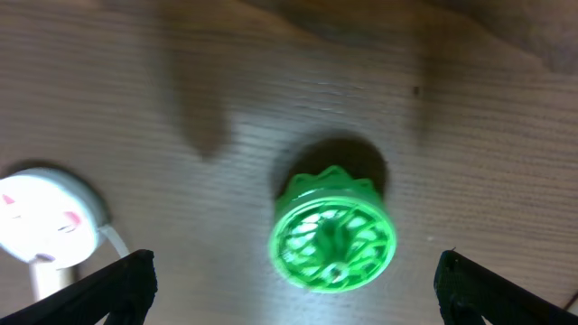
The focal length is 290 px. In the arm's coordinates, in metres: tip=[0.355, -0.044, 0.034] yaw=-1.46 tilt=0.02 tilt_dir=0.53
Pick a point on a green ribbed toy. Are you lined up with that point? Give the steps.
Green ribbed toy: pixel (334, 240)
Where the gripper would land: (289, 229)
Gap right in the image ≈ 0.016 m
Gap up in the image ≈ -0.001 m
Image right, in the arm's axes = (cos(yaw), sin(yaw)) = (cos(-1.46), sin(-1.46)) = (0.111, -0.994)
Image up, in the arm's axes = (-sin(yaw), cos(yaw)) = (0.994, 0.111)
Move = gap right · image right + gap up · image up = 0.016 · (0.111, -0.994) + (-0.001) · (0.994, 0.111) = (0.001, -0.016) m
New position = tip + move = (0.355, -0.044) + (0.001, -0.016) = (0.356, -0.060) m
Distance to move = √(0.001² + (-0.016)²) = 0.016 m
Lined up (within 0.02 m)? 0.016 < 0.02, so yes
